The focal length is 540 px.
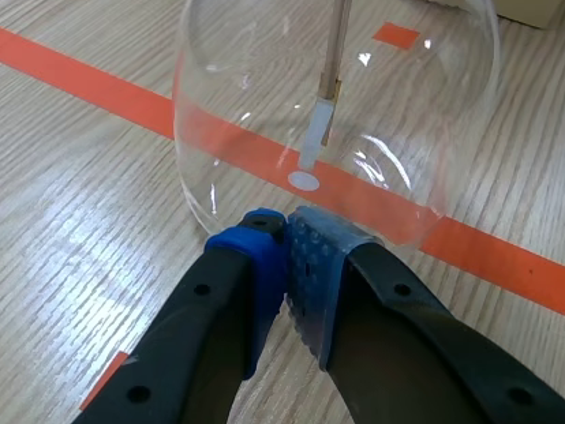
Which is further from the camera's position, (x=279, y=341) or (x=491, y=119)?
(x=491, y=119)

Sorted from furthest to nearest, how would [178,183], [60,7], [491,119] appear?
1. [60,7]
2. [491,119]
3. [178,183]

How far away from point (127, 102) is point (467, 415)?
0.620 feet

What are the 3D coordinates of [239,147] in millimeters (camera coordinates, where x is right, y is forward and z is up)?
(-17, 213, 25)

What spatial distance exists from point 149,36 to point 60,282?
0.459 feet

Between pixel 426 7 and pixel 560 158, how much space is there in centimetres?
11.5

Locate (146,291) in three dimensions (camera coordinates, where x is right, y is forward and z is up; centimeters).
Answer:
(-4.4, 17.1, -2.6)

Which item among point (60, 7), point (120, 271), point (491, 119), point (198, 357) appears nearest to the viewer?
point (198, 357)

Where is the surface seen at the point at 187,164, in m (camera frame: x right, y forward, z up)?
(-0.037, 0.204, 0.018)

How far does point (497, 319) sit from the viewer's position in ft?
0.578

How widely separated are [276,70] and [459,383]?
0.189 m

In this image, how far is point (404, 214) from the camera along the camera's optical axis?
200 millimetres

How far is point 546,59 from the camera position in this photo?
0.270 meters

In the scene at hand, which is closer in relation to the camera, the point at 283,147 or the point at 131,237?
the point at 131,237

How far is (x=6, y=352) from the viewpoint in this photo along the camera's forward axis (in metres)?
0.154

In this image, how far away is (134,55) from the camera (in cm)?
24.6

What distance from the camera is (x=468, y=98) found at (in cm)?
24.5

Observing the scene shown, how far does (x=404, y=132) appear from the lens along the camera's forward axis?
228 mm

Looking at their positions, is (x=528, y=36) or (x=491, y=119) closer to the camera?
(x=491, y=119)

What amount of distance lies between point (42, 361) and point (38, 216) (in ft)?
0.184

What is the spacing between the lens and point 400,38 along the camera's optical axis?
271mm

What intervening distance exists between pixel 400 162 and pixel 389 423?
12.9 cm

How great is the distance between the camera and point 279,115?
8.93 inches
